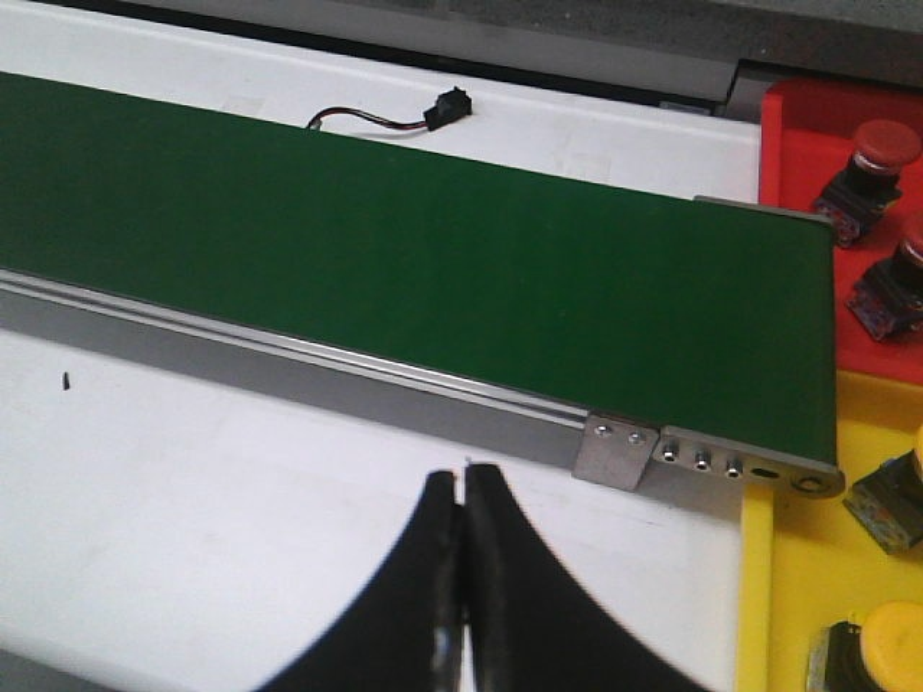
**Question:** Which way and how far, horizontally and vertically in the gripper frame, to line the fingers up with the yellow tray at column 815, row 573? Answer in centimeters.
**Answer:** Right 17.3 centimeters, then down 16.6 centimeters

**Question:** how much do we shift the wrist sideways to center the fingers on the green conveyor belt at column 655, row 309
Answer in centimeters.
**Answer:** Right 9.7 centimeters

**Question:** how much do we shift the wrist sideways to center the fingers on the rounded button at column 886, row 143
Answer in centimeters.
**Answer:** Right 24.6 centimeters

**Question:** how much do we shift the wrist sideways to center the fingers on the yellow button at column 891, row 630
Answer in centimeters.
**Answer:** Right 15.9 centimeters

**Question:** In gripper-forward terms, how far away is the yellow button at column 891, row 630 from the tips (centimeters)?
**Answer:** Around 11.5 centimeters

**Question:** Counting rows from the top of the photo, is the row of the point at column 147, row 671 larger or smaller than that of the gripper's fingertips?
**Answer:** Larger

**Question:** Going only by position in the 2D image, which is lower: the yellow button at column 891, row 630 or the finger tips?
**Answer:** The yellow button at column 891, row 630

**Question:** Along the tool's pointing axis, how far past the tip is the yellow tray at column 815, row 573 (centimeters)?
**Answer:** Around 19.3 centimeters

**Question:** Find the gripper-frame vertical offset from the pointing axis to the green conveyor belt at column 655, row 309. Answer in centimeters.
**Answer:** Down 4.7 centimeters

